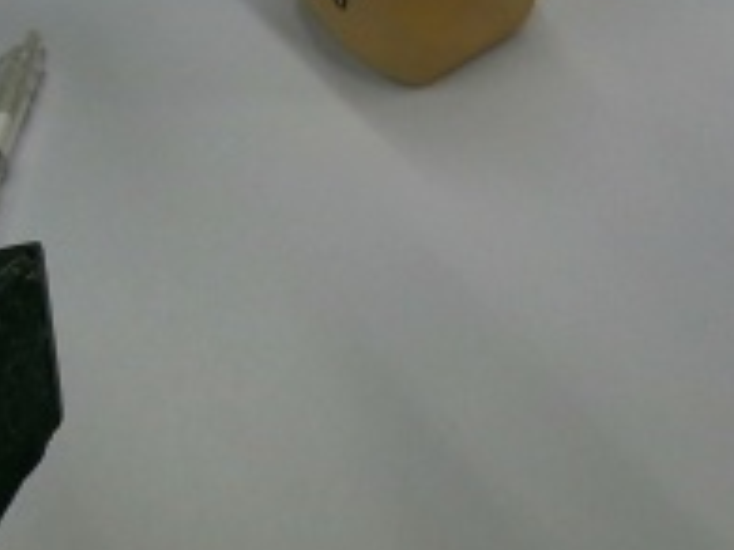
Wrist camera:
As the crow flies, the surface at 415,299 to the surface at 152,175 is four inches.
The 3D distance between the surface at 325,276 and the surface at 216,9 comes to five inches.
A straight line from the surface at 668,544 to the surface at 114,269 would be six inches long.
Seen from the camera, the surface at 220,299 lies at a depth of nine inches.
